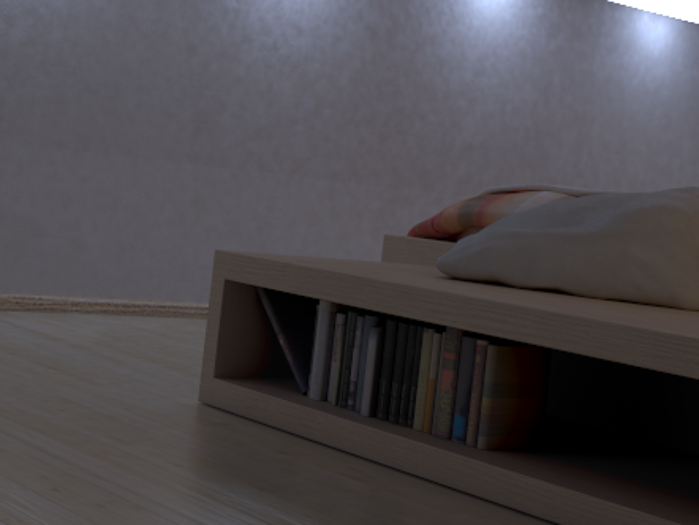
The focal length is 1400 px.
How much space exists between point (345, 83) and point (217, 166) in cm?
59

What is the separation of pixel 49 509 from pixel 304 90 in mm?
2942

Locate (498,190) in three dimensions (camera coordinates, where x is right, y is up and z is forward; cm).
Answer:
(35, 17, 336)

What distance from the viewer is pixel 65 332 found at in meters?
3.64

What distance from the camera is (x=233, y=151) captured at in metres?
4.44

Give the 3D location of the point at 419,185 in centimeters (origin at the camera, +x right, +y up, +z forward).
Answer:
(25, 27, 499)

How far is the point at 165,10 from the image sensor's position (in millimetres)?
4218

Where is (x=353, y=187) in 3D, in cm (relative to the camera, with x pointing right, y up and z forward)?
(1, 26, 479)

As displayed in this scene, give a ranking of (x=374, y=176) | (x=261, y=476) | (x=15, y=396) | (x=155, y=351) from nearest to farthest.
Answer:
(x=261, y=476), (x=15, y=396), (x=155, y=351), (x=374, y=176)

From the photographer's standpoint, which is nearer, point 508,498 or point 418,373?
point 508,498

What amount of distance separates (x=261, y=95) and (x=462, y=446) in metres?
2.35

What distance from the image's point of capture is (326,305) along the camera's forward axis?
263 cm

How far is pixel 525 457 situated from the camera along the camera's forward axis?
232 centimetres

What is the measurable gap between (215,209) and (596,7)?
6.37 ft

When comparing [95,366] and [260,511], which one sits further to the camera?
[95,366]

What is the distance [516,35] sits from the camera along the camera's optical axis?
206 inches

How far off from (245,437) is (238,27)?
7.16 feet

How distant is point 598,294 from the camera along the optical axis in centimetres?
260

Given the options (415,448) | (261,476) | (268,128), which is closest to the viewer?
(261,476)

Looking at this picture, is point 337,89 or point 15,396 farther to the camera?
point 337,89

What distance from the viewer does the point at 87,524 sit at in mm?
1763

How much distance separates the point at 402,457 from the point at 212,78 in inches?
88.7

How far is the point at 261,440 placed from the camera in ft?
8.14
